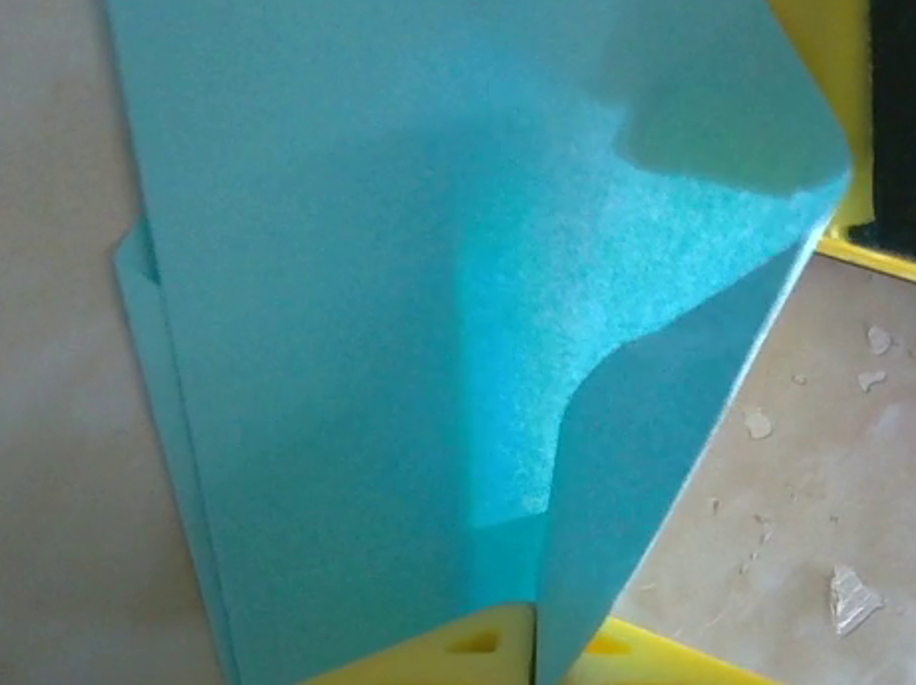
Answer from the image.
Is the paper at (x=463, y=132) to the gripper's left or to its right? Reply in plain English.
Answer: Horizontally, the paper at (x=463, y=132) is offset from the gripper to the left.
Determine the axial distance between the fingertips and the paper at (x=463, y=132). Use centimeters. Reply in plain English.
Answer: Measured along the approach axis, the fingertips are short of the paper at (x=463, y=132) by 5.0 cm.
